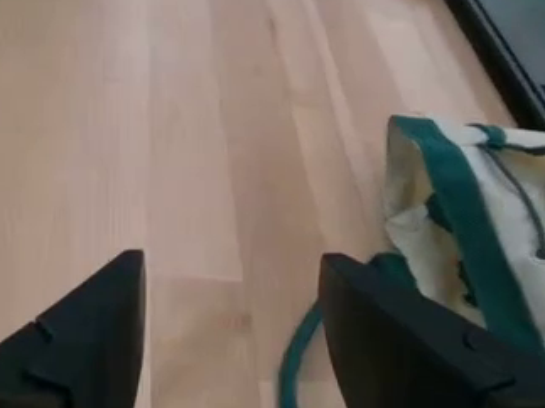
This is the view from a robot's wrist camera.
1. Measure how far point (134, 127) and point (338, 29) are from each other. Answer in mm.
217
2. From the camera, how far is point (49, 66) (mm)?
314
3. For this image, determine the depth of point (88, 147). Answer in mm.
288
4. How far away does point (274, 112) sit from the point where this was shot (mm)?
361
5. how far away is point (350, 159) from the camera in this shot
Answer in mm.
360
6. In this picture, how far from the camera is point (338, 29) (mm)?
452
